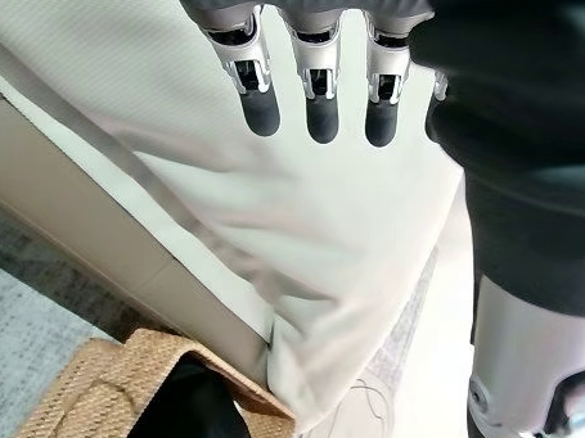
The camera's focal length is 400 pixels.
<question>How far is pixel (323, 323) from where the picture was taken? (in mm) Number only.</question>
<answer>526</answer>
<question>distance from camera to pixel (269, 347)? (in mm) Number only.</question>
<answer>594</answer>
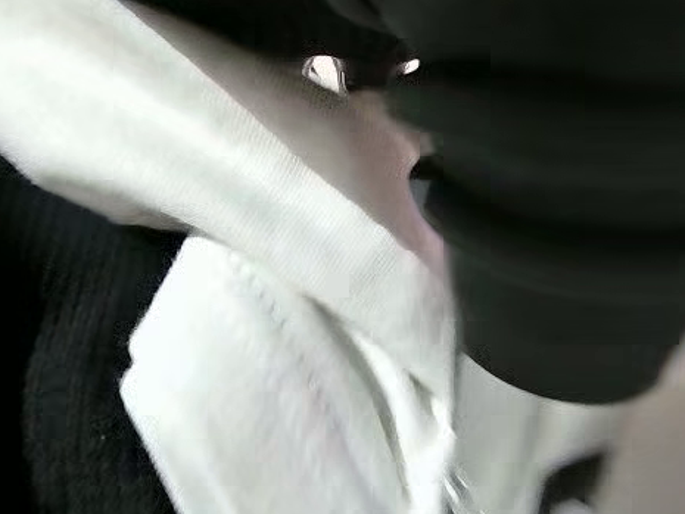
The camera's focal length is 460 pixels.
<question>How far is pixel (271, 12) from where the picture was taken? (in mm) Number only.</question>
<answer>75</answer>
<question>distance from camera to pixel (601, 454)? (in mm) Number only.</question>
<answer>72</answer>
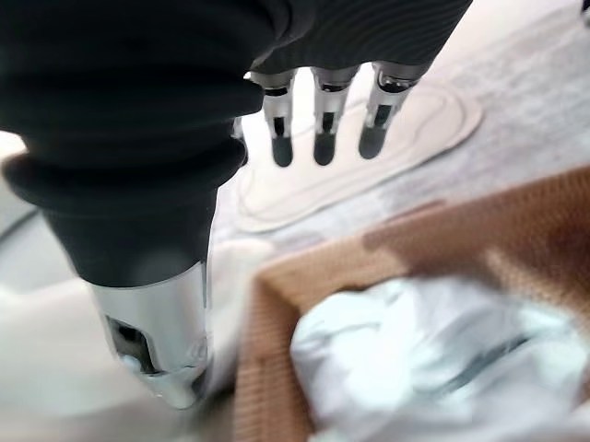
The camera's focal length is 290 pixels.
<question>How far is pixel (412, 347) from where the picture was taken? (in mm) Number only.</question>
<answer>266</answer>
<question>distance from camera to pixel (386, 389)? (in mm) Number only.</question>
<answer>249</answer>
